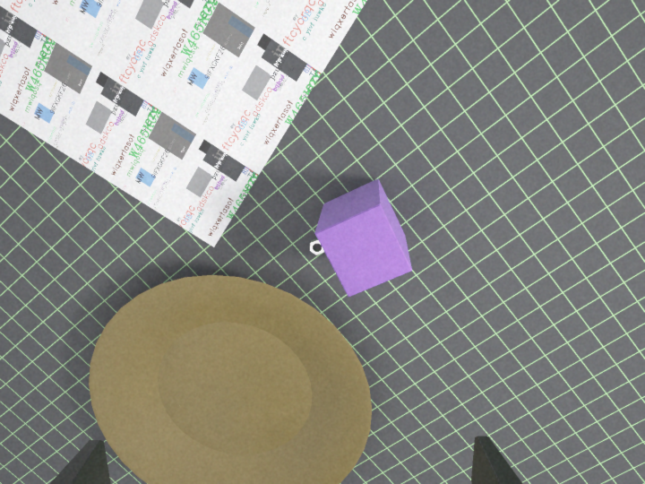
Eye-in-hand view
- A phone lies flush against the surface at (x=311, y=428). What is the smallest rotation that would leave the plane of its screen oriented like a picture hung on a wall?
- 69°
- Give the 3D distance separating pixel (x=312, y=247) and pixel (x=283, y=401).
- 12.9 centimetres
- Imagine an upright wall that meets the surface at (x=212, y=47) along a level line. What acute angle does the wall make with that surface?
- 90°
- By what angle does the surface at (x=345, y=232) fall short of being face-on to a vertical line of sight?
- 0°
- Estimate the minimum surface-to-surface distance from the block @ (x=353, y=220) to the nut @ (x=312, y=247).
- 1.1 centimetres
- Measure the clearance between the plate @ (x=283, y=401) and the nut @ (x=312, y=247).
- 3.2 centimetres
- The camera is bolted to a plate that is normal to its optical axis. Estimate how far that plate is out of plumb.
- 70°
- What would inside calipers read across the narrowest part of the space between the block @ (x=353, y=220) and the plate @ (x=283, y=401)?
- 3.7 centimetres
